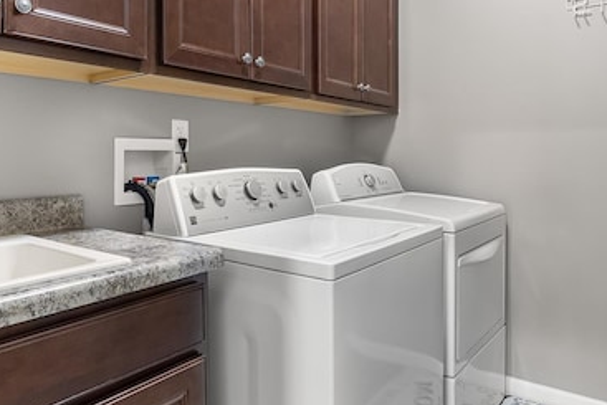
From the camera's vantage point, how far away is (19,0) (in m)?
0.91

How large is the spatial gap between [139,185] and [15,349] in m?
0.88

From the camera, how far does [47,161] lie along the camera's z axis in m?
1.34

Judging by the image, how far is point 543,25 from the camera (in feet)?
7.01

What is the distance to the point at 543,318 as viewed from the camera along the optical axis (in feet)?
7.52

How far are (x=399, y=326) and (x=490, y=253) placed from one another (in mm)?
826

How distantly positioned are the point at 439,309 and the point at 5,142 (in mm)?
1389

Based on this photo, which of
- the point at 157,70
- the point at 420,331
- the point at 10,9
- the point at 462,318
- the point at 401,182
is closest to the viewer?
the point at 10,9

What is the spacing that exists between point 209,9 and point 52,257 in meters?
0.80

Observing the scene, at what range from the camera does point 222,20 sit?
139 centimetres

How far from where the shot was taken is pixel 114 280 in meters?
0.86

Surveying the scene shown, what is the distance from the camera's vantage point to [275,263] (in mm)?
1157

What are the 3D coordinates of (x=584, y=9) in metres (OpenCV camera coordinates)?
(1.21, -0.84, 2.04)

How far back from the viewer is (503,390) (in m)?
2.35

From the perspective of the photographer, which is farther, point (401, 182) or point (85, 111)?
point (401, 182)

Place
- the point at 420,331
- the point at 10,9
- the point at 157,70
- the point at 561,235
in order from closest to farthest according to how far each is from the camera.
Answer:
the point at 10,9 < the point at 157,70 < the point at 420,331 < the point at 561,235

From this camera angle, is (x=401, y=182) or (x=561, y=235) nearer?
(x=561, y=235)

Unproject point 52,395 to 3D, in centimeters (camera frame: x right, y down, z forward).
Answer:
(-42, 31, 80)

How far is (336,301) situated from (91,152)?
900mm

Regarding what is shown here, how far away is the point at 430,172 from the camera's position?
250 centimetres

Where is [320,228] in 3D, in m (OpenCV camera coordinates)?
(0.05, 0.08, 1.56)

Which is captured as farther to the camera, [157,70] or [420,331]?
[420,331]

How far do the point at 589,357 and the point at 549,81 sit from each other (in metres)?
1.22
